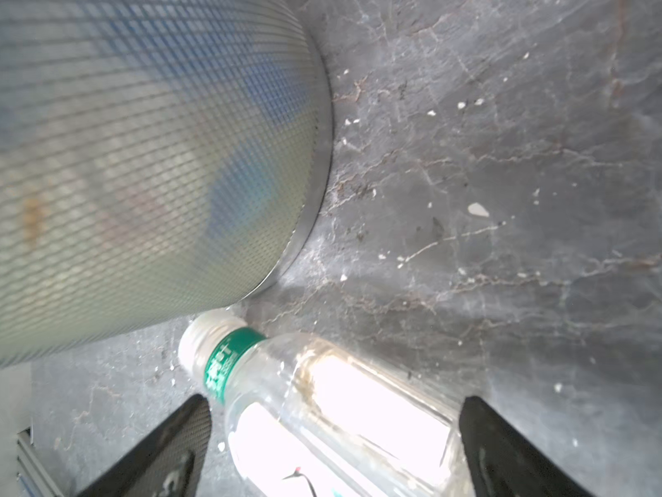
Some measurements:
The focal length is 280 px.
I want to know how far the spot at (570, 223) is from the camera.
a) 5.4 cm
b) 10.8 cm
b)
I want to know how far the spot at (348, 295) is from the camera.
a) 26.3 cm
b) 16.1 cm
b)
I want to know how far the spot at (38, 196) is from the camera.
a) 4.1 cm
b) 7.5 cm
b)
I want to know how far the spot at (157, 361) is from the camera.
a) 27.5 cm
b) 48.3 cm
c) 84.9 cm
a)
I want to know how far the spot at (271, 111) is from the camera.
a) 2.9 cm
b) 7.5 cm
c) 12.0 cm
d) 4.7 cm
c)
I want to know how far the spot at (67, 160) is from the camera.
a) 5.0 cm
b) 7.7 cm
b)
